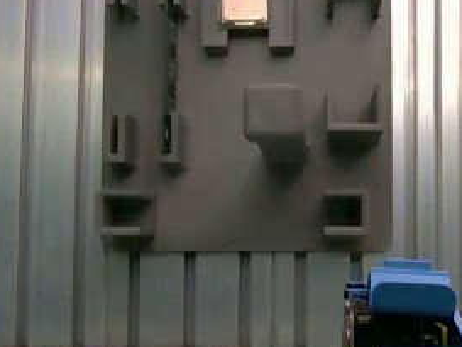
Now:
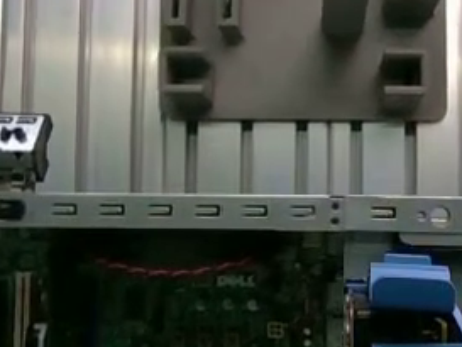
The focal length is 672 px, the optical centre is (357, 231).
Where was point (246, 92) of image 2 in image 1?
[188, 225]
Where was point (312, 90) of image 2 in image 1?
[255, 221]
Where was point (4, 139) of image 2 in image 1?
out of view
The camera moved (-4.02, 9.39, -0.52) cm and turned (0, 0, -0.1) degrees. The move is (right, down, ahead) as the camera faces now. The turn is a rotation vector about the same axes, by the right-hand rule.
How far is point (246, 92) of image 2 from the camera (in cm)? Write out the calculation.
In image 1: (188, 225)
Lens distortion: small
Corrected for the turn = (188, 225) rotated by (0, 0, 0.1) degrees = (188, 225)
Disparity in y = 225 − 92 = 133 px
Pixels from centre = 225 − 231 = -6 px
Depth = (focal length × move down − pixels from centre × move ahead) ÷ disparity = (672 × 9.39 − (-6) × (-0.52)) ÷ 133 = (6310.08 − 3.12) ÷ 133 = 6306.96 ÷ 133 = 47.4 cm
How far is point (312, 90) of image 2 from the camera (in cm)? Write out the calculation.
In image 1: (255, 221)
Lens distortion: small
Corrected for the turn = (255, 221) rotated by (0, 0, 0.1) degrees = (255, 221)
Disparity in y = 221 − 90 = 131 px
Pixels from centre = 221 − 231 = -10 px
Depth = (focal length × move down − pixels from centre × move ahead) ÷ disparity = (672 × 9.39 − (-10) × (-0.52)) ÷ 131 = (6310.08 − 5.2) ÷ 131 = 6304.88 ÷ 131 = 48.1 cm
